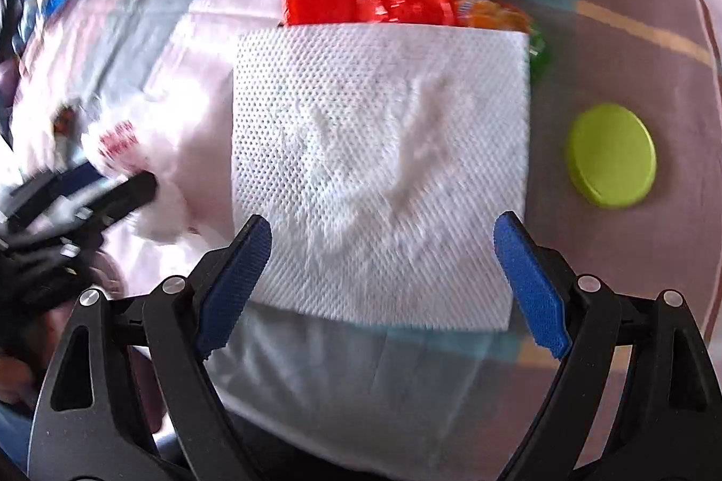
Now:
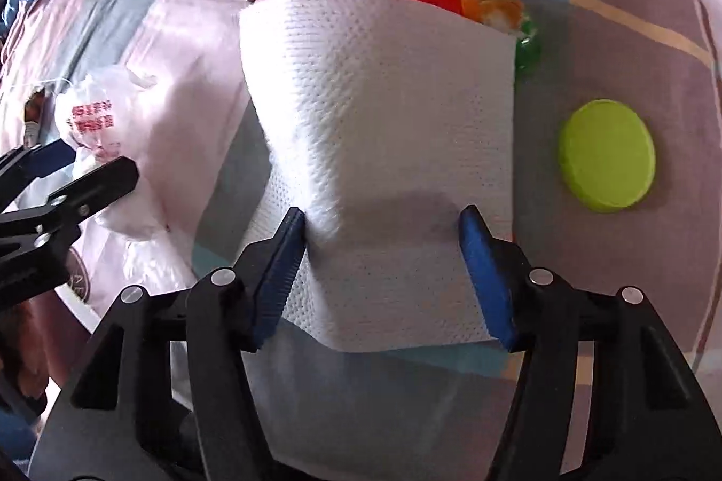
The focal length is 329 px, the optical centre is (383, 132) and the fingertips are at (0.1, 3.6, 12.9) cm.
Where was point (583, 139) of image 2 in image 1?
[588, 142]
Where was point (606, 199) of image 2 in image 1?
[610, 197]
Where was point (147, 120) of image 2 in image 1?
[176, 135]
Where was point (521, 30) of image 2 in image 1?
[530, 44]
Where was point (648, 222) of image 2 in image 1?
[650, 217]
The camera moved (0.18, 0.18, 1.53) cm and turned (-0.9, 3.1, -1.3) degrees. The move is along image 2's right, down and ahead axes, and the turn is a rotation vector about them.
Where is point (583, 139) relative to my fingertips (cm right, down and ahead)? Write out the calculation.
In image 1: (588, 142)
Lens distortion: too large to triangulate
Depth by eye ~ 13.2 cm
Right of the camera ~ 9.3 cm
Down from the camera ~ 0.3 cm
Offset = (right, down, depth) - fingertips = (9.3, 0.3, 13.2) - (0.1, 3.6, 12.9) = (9.2, -3.3, 0.3) cm
Between the fingers? no
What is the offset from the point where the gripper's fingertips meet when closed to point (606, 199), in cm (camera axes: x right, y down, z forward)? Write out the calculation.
In image 1: (610, 197)
Lens distortion: too large to triangulate
Depth by eye ~ 12.2 cm
Right of the camera ~ 10.1 cm
Down from the camera ~ 3.0 cm
Offset = (right, down, depth) - fingertips = (10.1, 3.0, 12.2) - (0.1, 3.6, 12.9) = (10.0, -0.6, -0.7) cm
Between the fingers? no
